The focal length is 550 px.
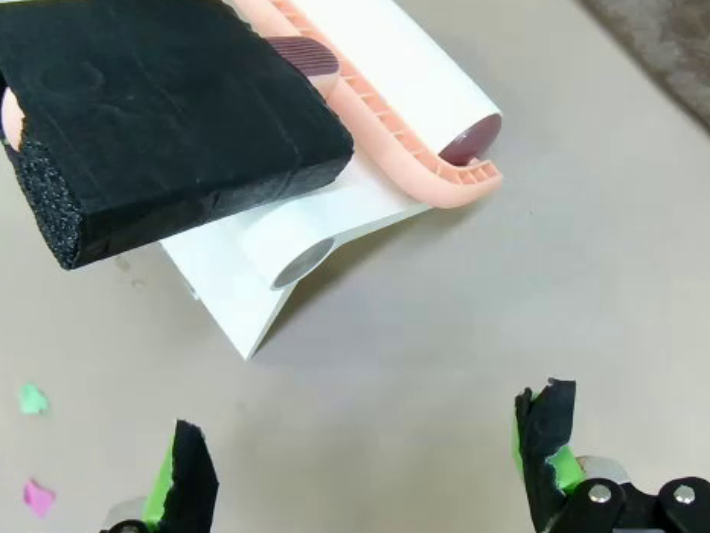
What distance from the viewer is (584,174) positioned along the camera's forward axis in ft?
0.78

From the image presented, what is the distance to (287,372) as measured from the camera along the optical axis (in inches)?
9.55

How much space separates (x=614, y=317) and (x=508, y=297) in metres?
0.05

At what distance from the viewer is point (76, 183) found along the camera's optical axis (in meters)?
0.10

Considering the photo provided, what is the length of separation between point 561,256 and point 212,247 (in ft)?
0.49

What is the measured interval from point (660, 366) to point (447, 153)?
14.1 cm

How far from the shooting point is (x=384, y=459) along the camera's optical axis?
233mm

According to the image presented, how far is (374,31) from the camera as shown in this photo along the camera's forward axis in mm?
194

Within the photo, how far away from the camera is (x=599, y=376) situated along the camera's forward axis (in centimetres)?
22.6

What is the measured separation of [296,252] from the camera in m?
0.15

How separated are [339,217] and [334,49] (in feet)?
0.23

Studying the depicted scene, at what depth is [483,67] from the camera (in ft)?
0.82

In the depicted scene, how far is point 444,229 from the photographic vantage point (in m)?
0.24

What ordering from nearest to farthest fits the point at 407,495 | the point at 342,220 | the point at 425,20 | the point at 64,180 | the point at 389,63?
the point at 64,180 → the point at 342,220 → the point at 389,63 → the point at 407,495 → the point at 425,20

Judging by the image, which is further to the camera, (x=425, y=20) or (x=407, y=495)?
(x=425, y=20)

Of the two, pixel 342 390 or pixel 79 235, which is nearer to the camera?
pixel 79 235

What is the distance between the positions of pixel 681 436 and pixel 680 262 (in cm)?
8.2

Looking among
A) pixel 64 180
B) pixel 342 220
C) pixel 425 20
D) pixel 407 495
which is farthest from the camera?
pixel 425 20

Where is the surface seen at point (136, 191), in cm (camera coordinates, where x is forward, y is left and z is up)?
(10.6, 4.5, 1.6)

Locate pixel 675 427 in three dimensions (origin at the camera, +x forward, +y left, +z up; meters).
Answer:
(0.219, -0.149, -0.074)

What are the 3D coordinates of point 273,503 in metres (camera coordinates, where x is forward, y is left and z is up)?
(0.236, 0.038, -0.109)

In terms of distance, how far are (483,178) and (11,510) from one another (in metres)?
0.30

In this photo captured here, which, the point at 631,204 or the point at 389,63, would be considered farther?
the point at 631,204
